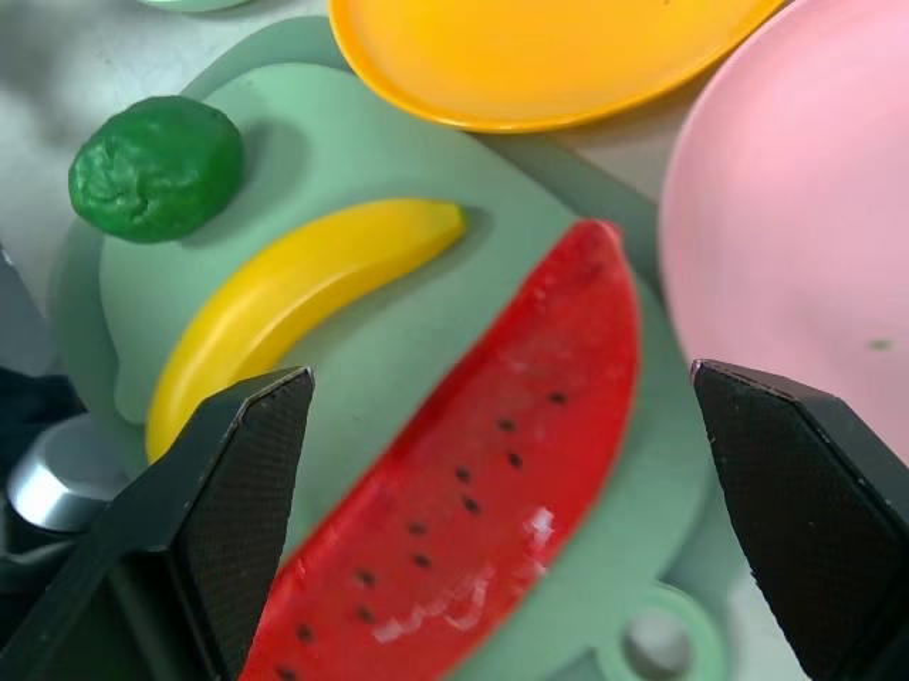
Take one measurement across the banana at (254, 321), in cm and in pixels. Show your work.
Real size ≈ 12.5 cm
Edges: (154, 395), (421, 200)
Size in the image = √((421 - 154)² + (395 - 200)²) = 331 px
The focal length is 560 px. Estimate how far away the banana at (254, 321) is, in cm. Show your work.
Depth = focal length · real size / size in the image = 560 · 12.5 / 331 = 21.1 cm
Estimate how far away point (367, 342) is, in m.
0.22
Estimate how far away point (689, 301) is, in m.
0.16
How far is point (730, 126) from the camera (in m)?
0.18
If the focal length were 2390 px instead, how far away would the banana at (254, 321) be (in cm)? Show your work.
Depth = focal length · real size / size in the image = 2390 · 12.5 / 331 = 90.3 cm
